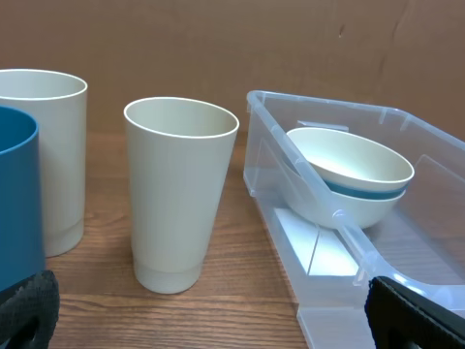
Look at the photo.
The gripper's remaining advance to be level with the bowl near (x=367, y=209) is 24.6 cm.
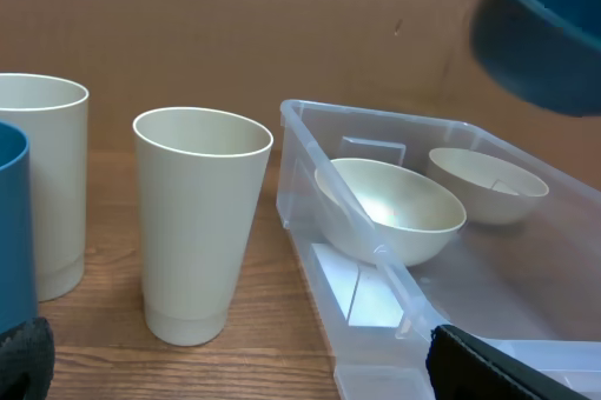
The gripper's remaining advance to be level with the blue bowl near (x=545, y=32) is 21.6 cm.
